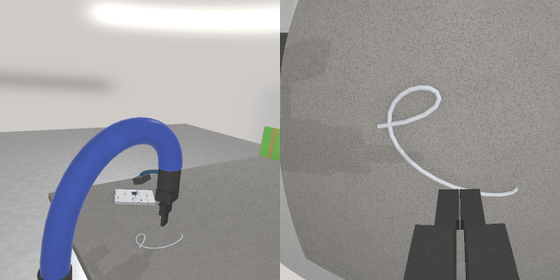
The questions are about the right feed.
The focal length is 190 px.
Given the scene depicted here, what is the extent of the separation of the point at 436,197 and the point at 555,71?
0.20 meters

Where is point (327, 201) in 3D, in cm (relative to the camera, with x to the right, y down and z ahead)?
(-16.0, 9.9, 28.5)

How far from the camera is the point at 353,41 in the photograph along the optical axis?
0.18 meters

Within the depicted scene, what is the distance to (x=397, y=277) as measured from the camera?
1.161 feet

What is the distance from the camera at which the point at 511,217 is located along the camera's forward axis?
225 mm

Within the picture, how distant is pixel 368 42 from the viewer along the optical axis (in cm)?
17.6

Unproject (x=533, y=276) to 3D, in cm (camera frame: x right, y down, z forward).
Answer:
(23.0, 30.8, 28.5)

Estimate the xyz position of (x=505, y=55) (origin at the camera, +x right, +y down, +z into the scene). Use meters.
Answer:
(0.078, -0.080, 0.153)

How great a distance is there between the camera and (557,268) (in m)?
0.27

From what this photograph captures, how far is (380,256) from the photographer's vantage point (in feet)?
1.06

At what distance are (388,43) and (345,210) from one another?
250mm

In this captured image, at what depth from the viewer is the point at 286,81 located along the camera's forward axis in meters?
0.22

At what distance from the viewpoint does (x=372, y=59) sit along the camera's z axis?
18.2 cm

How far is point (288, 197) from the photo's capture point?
31.8cm

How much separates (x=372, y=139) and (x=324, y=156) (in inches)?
3.49
